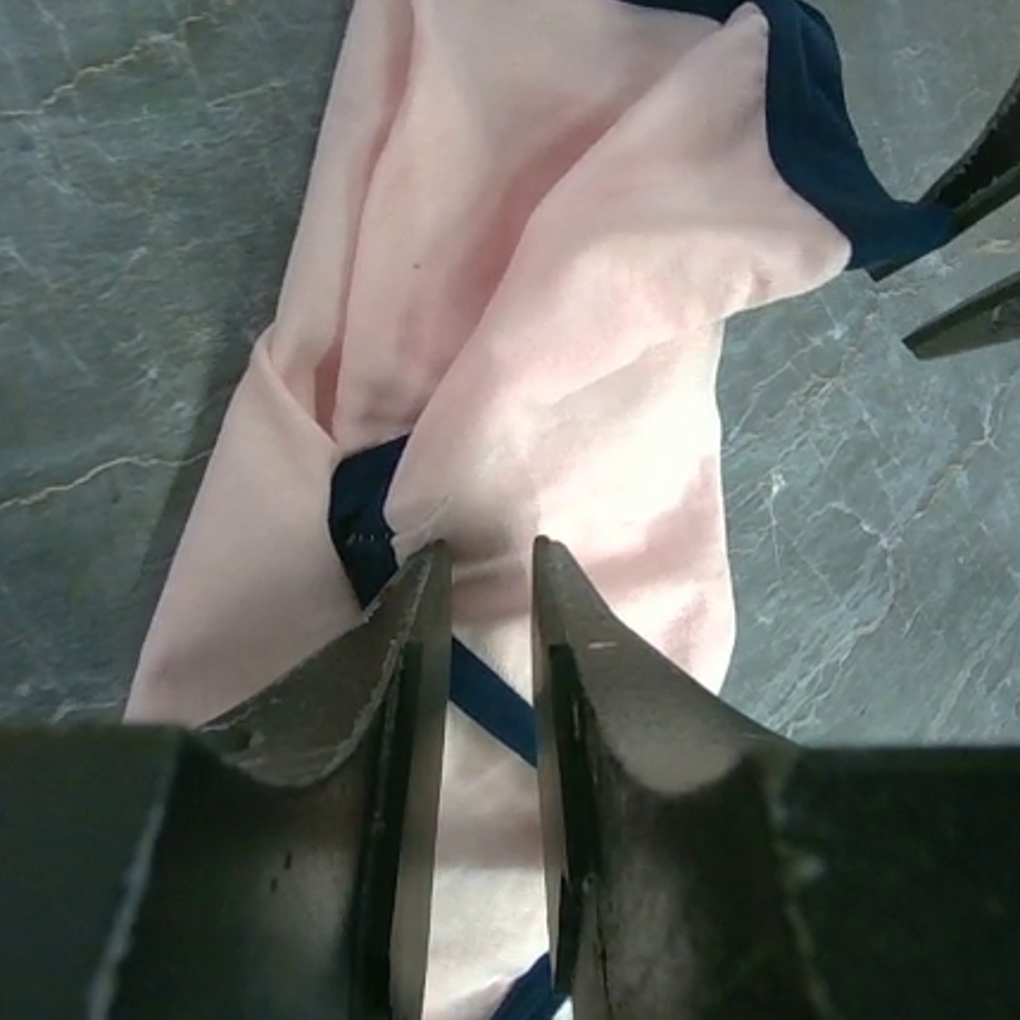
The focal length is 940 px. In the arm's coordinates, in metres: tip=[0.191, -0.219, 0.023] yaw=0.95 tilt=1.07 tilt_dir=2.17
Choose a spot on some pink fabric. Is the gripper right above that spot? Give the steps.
Pink fabric: at (548, 198)
Spot straight below the gripper: (472, 569)
Error right in the picture ≈ 0.005 m
Error up in the picture ≈ 0.059 m
Picture right, in the arm's axes = (cos(yaw), sin(yaw)) = (cos(0.95), sin(0.95)) = (0.582, 0.813)
Picture up, in the arm's axes = (-sin(yaw), cos(yaw)) = (-0.813, 0.582)
Move = error right × picture right + error up × picture up = 0.005 × (0.582, 0.813) + 0.059 × (-0.813, 0.582) = (-0.045, 0.038) m
Goal = tip + move = (0.191, -0.219) + (-0.045, 0.038) = (0.146, -0.181) m
Distance to move = √((-0.045)² + 0.038²) = 0.059 m
Lined up (within 0.02 m)? 0.059 ≥ 0.02, so no
